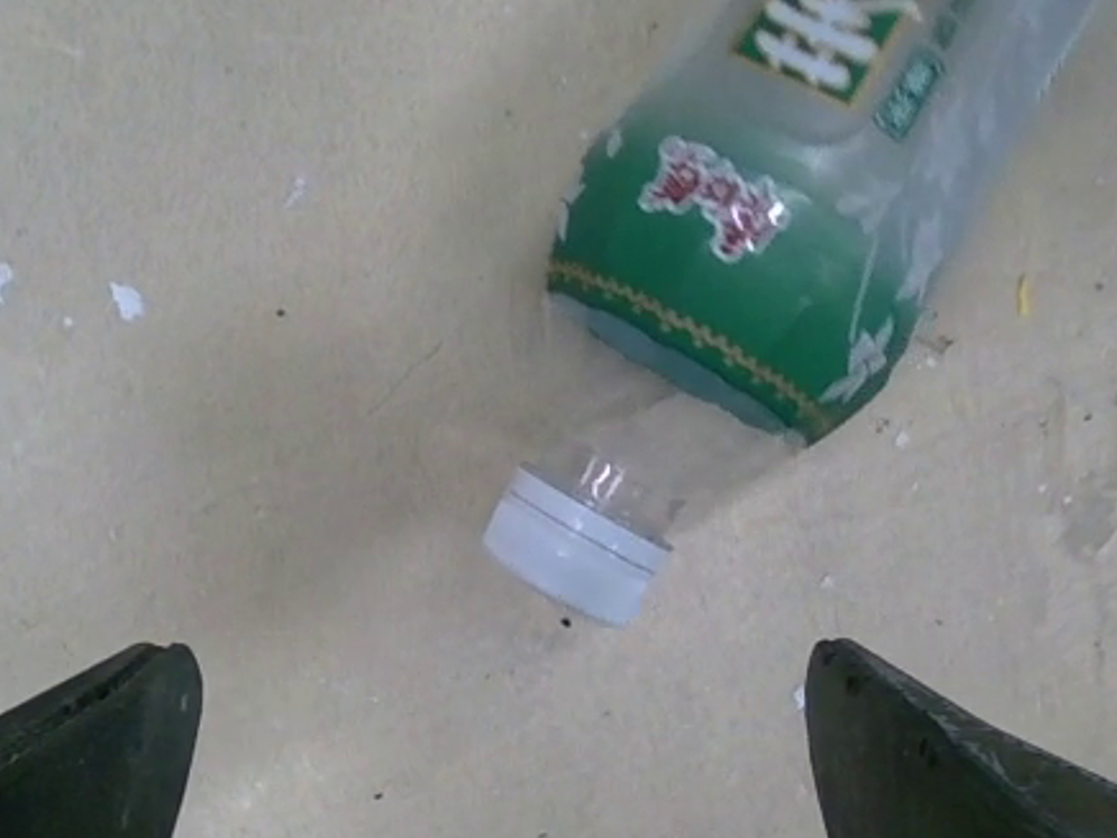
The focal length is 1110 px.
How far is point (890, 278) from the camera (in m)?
0.169
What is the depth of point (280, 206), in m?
0.206
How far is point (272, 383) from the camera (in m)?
0.211
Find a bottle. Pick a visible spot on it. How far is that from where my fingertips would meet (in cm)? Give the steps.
Where the fingertips would meet: at (498, 662), depth: about 14.8 cm
Bottle: at (782, 183), depth: about 16.2 cm
Ahead = object depth - fingertip depth = 16.2 - 14.8 = 1.4 cm
Right of the fingertips: about 4.1 cm
Down from the fingertips: about -6.8 cm
Distance = sqrt(ahead^2 + right^2 + down^2) = sqrt(1.4^2 + 4.1^2 + (-6.8)^2) = 8.1 cm
